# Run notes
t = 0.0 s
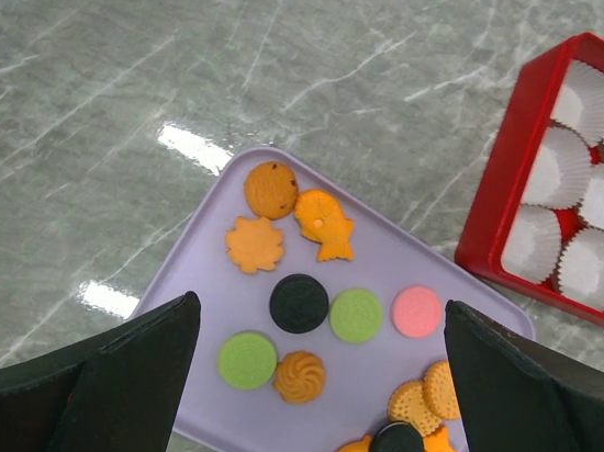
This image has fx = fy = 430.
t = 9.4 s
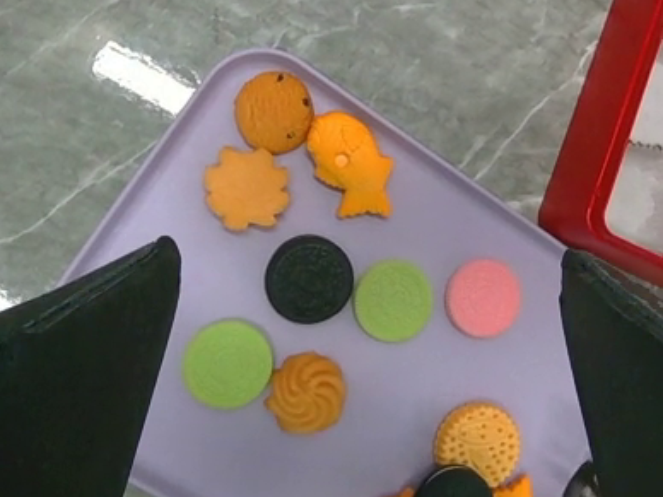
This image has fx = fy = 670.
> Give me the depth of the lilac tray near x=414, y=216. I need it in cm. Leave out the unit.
37.4
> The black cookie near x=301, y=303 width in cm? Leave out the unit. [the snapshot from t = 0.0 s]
4.5
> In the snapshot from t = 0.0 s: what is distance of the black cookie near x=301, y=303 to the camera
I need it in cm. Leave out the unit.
33.0
